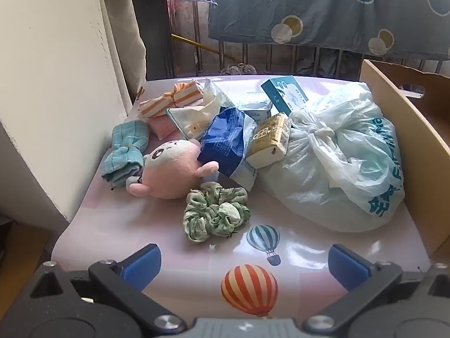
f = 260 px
**Question:** Which vertical direction in the image is the light-blue towel at pixel [131, 136] from the scrunchie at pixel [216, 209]? Answer up or down.
**Answer:** up

**Question:** Is the scrunchie found to the left or right of the light-blue towel at pixel [131, 136] in this wrist-cam image?
**Answer:** right

**Question:** Does the scrunchie exceed the width that fits between gripper fingers opened to 1.4in?
**Answer:** yes

